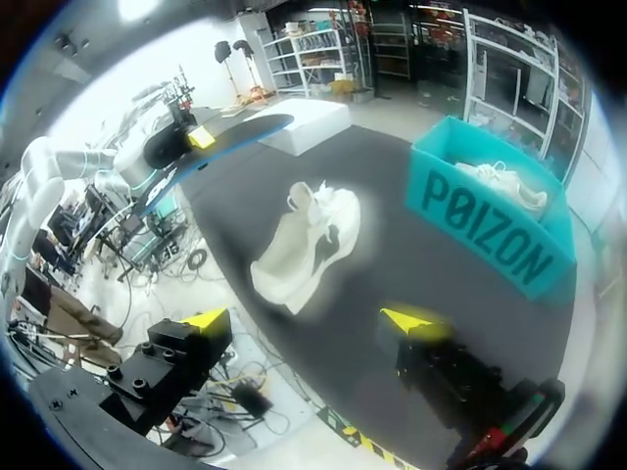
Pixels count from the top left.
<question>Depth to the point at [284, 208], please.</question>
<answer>20.7 inches</answer>
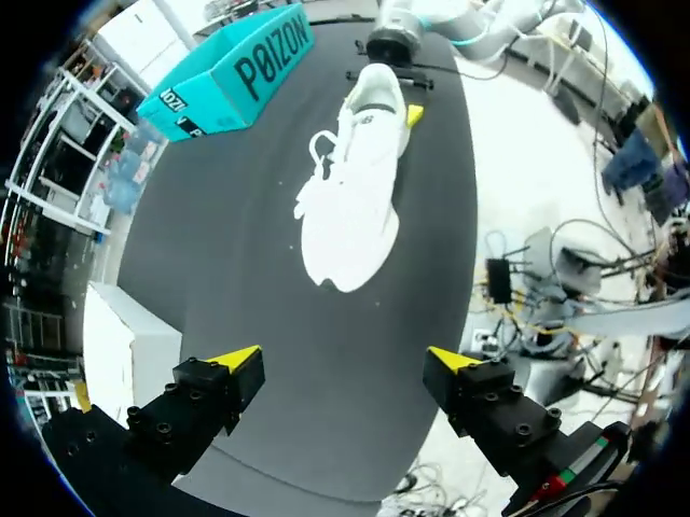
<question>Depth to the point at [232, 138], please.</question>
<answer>14.2 inches</answer>
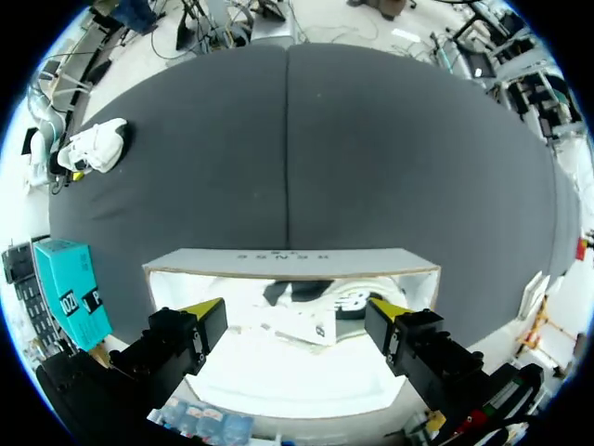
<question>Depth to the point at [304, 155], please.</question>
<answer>10.8 inches</answer>
